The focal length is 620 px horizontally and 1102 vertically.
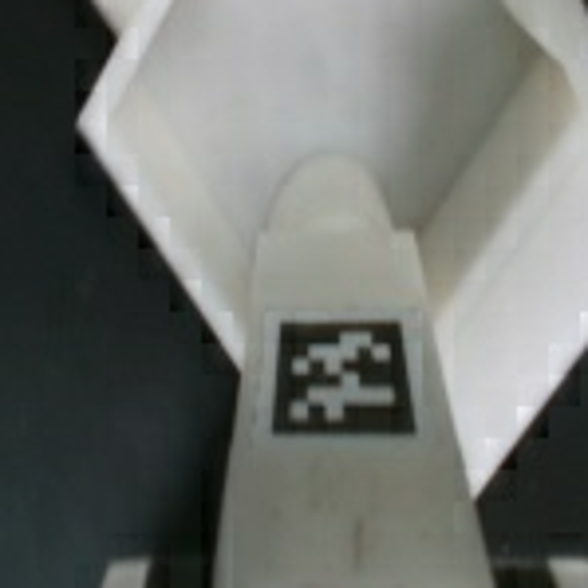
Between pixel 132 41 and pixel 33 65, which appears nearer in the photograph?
pixel 132 41

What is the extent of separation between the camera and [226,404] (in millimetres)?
164

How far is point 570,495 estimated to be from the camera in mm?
173

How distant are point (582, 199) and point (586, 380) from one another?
5.2cm

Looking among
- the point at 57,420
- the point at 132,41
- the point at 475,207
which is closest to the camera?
the point at 132,41

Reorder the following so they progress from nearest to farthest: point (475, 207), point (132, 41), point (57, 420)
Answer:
point (132, 41), point (475, 207), point (57, 420)

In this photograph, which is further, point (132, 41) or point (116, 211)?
point (116, 211)

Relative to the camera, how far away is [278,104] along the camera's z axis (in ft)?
0.474

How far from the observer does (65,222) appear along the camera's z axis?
15.2 cm

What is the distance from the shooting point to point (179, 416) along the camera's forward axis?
0.538 ft

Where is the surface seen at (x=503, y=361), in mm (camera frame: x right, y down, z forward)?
(44, 8, 131)

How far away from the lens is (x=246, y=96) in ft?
0.472

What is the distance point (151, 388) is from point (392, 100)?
7.4 cm

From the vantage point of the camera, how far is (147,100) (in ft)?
0.465

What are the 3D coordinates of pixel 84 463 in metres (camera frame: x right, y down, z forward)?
(-0.055, 0.025, 0.167)

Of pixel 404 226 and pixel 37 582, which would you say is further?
pixel 37 582

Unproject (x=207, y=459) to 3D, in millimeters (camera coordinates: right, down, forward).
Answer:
(-23, 25, 167)

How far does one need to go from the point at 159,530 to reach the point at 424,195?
87mm

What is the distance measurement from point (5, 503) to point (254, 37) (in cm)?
9.8

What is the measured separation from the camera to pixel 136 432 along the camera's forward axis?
16.5 centimetres

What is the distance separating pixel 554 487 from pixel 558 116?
0.071 metres

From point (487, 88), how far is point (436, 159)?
1.5 cm

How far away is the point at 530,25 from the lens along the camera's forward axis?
12.7 cm
